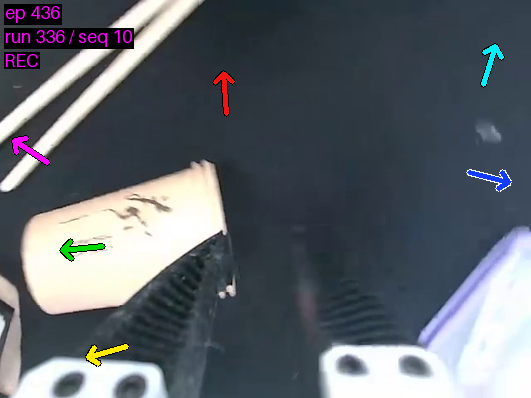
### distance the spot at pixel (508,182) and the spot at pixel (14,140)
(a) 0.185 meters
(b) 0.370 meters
b

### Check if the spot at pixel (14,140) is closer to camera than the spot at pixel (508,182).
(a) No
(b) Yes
b

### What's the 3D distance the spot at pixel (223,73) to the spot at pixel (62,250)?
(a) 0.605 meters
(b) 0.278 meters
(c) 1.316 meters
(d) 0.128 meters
d

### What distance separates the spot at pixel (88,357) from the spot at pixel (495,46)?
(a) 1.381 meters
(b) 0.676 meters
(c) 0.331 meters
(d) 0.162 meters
c

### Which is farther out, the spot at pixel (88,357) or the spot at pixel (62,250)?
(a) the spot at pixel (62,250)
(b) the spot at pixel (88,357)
a

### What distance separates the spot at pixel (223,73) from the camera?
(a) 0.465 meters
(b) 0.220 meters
b

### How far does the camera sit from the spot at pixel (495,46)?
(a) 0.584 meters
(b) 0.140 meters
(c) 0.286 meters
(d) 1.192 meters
c

